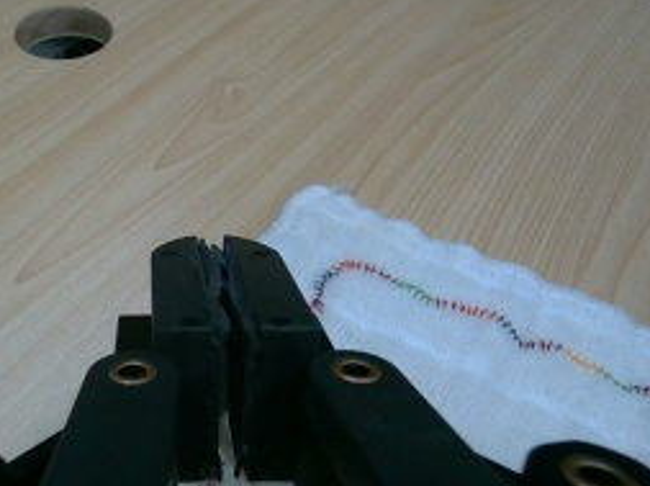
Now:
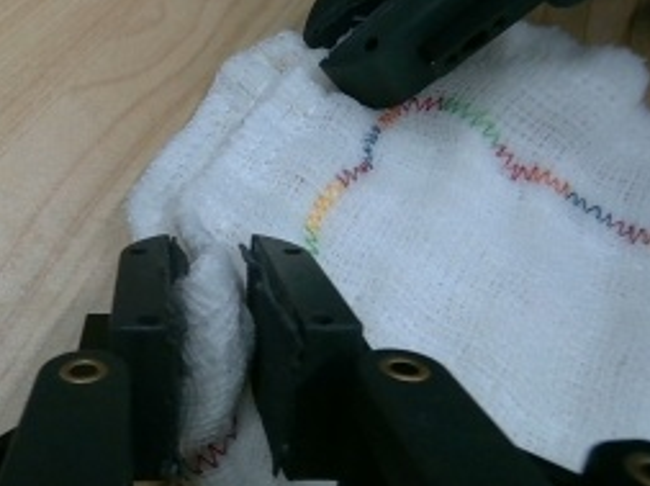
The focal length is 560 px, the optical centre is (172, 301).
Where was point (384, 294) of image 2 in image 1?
out of view
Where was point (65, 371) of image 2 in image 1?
on the gripper
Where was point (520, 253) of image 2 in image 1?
out of view
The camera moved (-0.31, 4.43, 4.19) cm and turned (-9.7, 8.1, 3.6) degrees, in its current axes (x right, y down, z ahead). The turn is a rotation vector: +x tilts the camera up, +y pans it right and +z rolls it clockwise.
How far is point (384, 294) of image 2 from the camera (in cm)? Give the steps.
In image 1: out of view, so can't triangulate
Estimated depth ≈ 10.1 cm
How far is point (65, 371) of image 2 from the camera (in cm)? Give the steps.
In image 1: it moves with the camera, so can't triangulate
Estimated depth ≈ 7.2 cm
